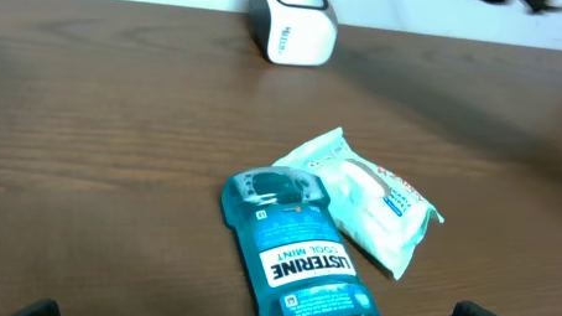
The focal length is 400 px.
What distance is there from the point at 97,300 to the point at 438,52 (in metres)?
0.631

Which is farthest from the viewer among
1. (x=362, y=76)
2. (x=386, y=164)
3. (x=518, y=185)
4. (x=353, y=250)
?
(x=362, y=76)

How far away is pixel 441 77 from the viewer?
59.9 centimetres

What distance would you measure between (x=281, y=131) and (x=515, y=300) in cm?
23.6

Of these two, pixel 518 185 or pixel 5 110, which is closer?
pixel 5 110

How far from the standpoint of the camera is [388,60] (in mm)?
599

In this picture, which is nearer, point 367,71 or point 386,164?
point 386,164

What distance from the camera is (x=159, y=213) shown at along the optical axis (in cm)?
27.8

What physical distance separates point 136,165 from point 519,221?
13.62 inches

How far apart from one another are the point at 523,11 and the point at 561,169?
41.3 cm

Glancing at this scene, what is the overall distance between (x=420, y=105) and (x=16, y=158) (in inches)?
17.11

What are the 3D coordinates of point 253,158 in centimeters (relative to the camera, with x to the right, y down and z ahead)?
(-2.5, 0.0, 35.2)

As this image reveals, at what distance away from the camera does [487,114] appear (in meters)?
0.544

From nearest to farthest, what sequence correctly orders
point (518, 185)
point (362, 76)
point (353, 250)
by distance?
point (353, 250)
point (518, 185)
point (362, 76)

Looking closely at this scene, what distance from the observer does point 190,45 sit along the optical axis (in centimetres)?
48.1

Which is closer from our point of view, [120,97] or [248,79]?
[120,97]

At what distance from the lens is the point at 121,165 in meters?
0.304

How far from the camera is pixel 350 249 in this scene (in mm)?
301

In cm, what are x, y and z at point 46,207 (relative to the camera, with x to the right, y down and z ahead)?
(-15.7, 3.3, 25.6)

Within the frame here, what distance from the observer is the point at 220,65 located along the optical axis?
18.24 inches

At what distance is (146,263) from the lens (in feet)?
0.806

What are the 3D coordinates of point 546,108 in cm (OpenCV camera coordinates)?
(38.1, -7.0, 60.9)
